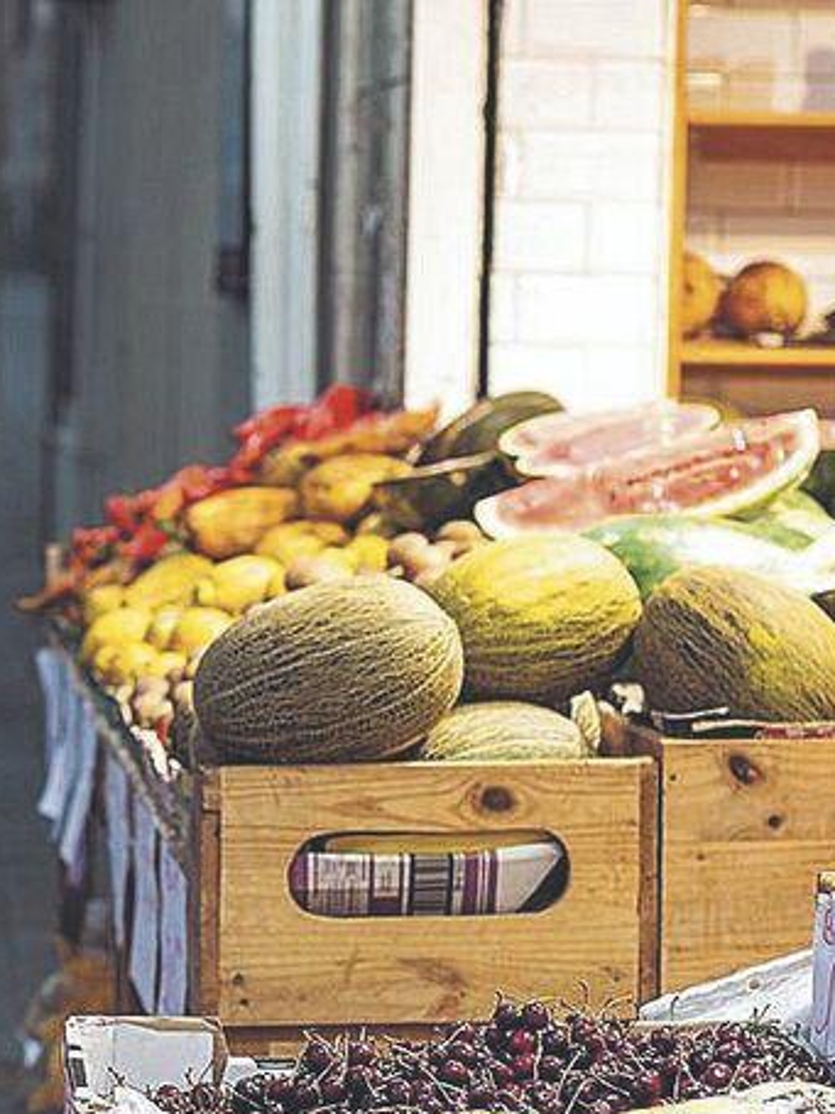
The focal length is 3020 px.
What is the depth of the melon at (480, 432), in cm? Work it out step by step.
Opposite edges: (420, 465), (543, 391)
True size ≈ 29.6 cm
Size in the image = √((543 − 420)² + (465 − 391)²) = 144 px
Depth = focal length × true size / size in the image = 3020 × 29.6 / 144 = 620.8 cm
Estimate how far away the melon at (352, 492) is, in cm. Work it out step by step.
Opposite edges: (310, 517), (378, 453)
True size ≈ 19.3 cm
Size in the image = √((378 − 310)² + (517 − 453)²) = 93 px
Depth = focal length × true size / size in the image = 3020 × 19.3 / 93 = 626.7 cm
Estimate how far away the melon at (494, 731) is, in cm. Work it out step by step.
Opposite edges: (418, 750), (593, 750)
True size ≈ 26.6 cm
Size in the image = 593 − 418 = 175 px
Depth = focal length × true size / size in the image = 3020 × 26.6 / 175 = 459.0 cm
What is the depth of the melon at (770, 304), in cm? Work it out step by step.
Opposite edges: (720, 300), (809, 300)
True size ≈ 22.8 cm
Size in the image = 809 − 720 = 89 px
Depth = focal length × true size / size in the image = 3020 × 22.8 / 89 = 773.7 cm
